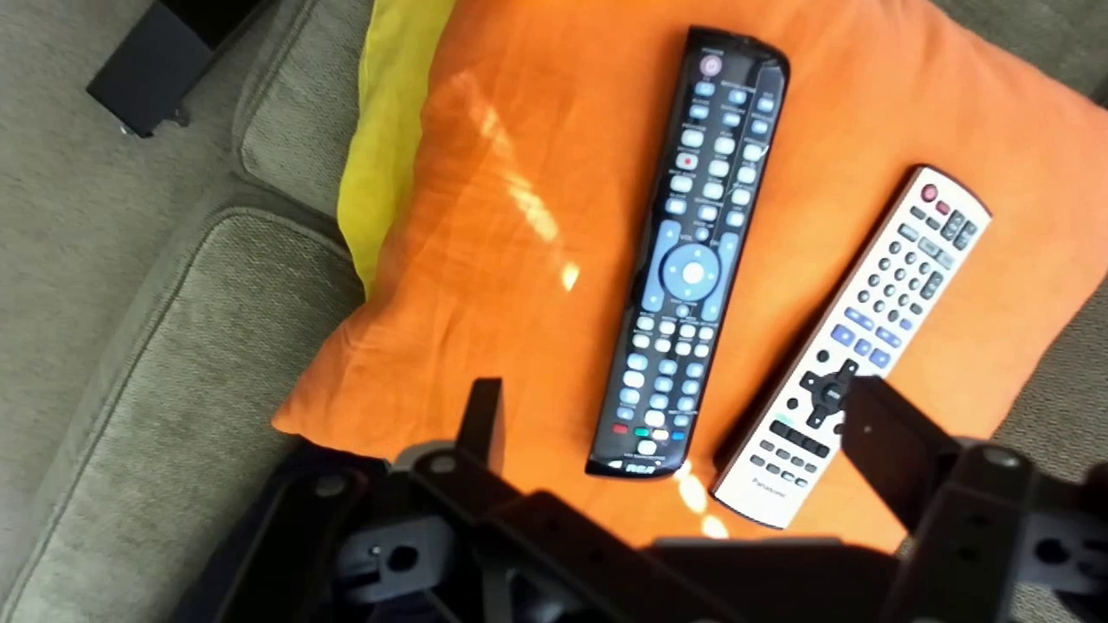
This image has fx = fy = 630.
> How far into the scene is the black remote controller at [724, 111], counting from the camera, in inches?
10.4
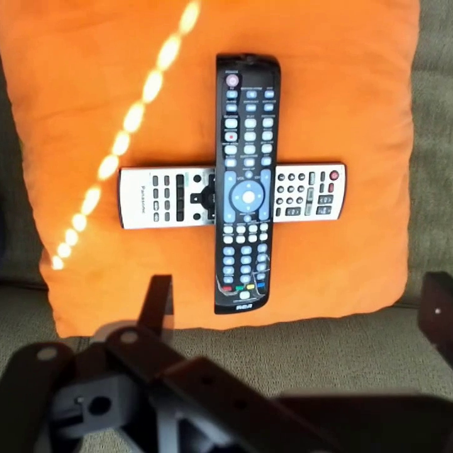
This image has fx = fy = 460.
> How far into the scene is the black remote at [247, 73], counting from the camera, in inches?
12.3
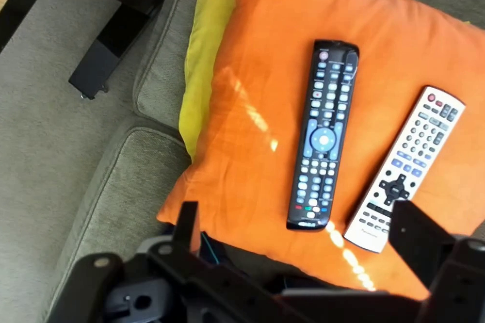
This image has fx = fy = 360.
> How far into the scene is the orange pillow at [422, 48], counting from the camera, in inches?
15.2
